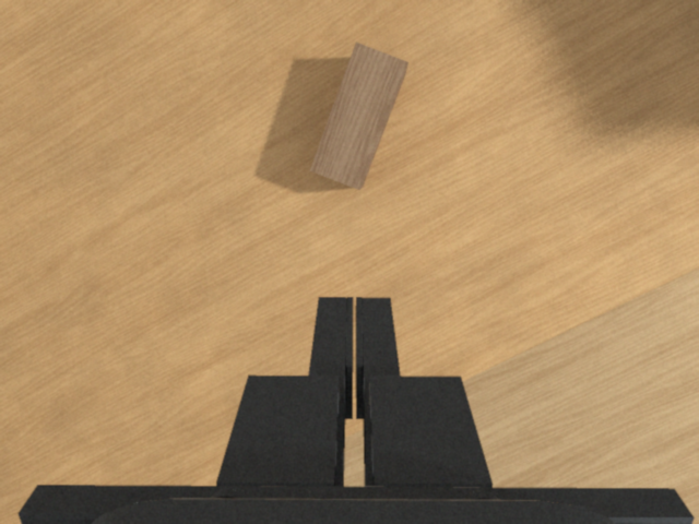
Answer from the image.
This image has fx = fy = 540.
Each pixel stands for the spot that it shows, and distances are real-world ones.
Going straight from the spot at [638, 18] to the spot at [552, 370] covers 96 cm.
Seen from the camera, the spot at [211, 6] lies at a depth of 46 cm.
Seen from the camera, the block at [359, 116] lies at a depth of 42 cm.
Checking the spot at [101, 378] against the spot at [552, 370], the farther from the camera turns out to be the spot at [552, 370].
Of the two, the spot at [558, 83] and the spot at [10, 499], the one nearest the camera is the spot at [558, 83].
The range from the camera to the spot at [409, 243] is 49 cm.
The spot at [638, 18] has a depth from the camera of 45 cm.
